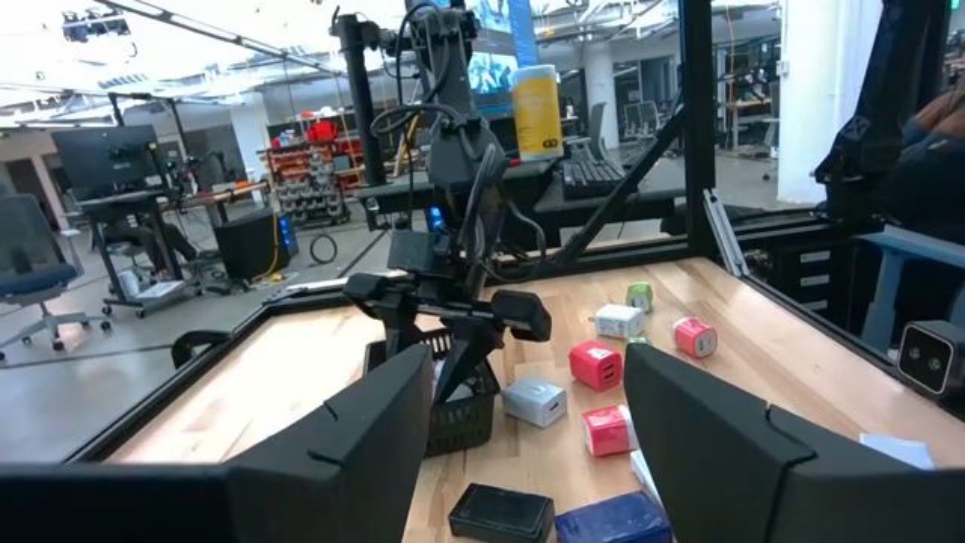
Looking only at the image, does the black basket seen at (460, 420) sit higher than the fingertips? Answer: no
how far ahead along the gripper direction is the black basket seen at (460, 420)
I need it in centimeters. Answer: 23.2
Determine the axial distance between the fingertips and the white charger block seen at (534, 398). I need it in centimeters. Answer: 26.2
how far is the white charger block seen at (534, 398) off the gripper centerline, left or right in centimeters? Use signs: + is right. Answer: 3.0
